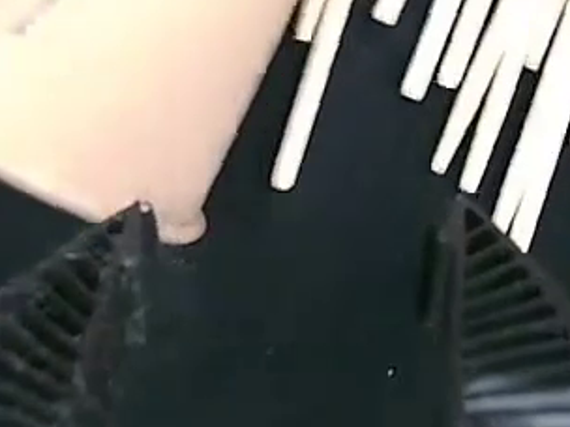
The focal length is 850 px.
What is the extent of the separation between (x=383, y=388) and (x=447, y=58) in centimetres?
8.9

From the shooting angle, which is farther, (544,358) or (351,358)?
(351,358)

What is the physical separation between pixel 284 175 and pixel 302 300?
3.5 cm

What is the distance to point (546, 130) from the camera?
219 mm

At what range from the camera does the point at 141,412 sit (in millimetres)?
219

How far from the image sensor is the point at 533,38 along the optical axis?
209 millimetres

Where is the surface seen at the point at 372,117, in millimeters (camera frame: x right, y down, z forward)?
(21, -23, 207)

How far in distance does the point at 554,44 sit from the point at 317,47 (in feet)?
0.198

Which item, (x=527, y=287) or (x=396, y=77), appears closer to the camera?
(x=527, y=287)

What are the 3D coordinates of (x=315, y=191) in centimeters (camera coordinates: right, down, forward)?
(0.8, -0.5, 21.0)

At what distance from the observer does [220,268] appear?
0.689 feet

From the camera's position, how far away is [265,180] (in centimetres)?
20.5

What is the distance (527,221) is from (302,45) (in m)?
0.078

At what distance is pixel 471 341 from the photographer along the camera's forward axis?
0.104m

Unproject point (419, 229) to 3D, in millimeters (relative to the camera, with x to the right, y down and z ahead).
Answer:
(34, 4, 222)

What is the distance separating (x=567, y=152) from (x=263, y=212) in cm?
8.1

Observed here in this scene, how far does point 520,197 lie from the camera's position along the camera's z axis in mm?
225

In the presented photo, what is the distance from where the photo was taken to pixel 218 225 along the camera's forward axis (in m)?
0.206

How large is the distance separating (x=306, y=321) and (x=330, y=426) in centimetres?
3.2

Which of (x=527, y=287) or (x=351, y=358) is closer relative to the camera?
(x=527, y=287)

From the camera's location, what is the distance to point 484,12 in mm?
203
